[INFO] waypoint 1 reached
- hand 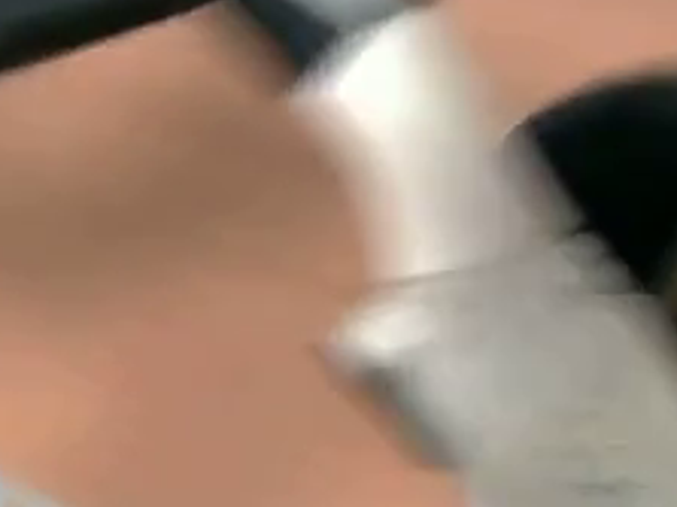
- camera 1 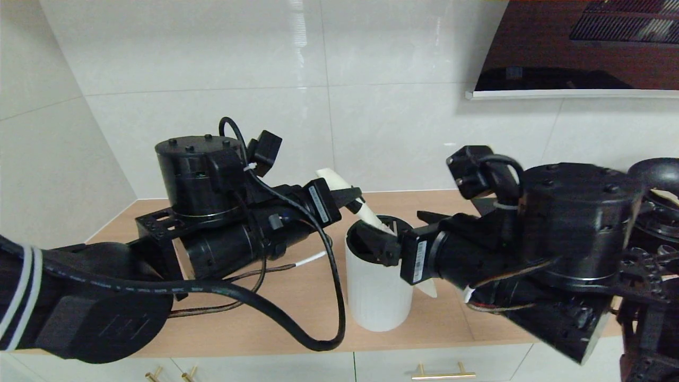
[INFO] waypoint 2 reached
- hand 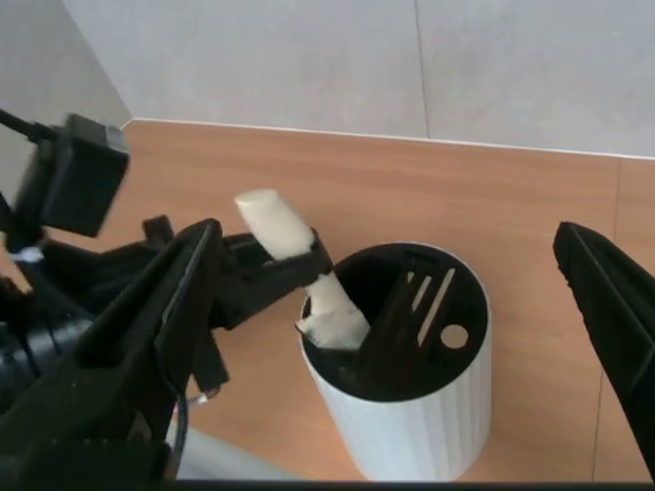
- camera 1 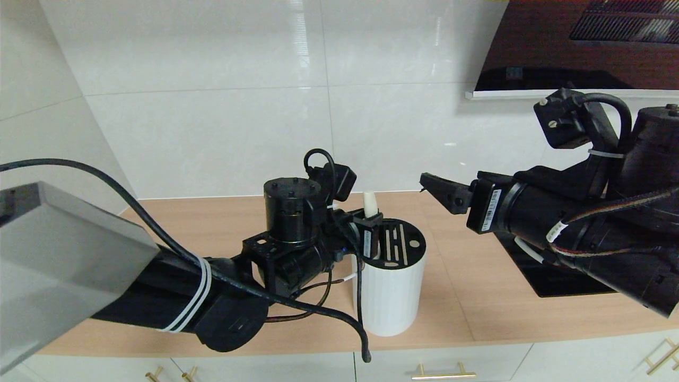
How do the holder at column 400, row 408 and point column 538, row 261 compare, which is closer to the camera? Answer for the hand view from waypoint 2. holder at column 400, row 408
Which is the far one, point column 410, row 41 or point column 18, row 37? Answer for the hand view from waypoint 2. point column 18, row 37
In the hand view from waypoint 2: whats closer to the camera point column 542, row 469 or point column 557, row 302 point column 542, row 469
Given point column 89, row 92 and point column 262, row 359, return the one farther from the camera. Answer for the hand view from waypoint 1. point column 89, row 92
